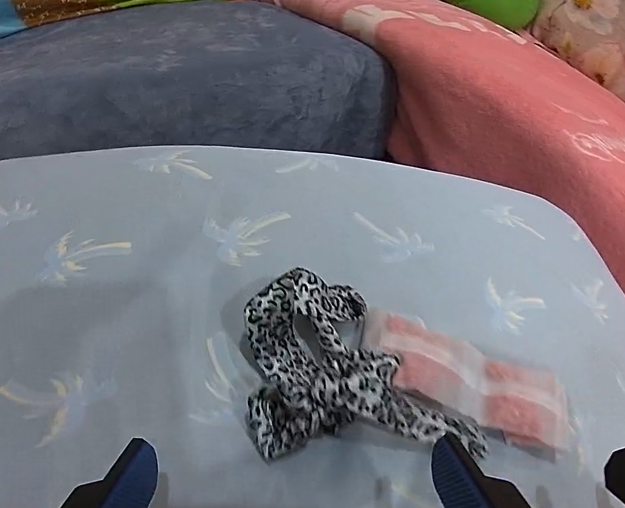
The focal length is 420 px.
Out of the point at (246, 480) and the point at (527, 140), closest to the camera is the point at (246, 480).
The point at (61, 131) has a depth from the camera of 35.7 cm.
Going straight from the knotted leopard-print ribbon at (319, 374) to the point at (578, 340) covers 19.1 cm.
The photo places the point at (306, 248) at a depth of 23.1 cm.
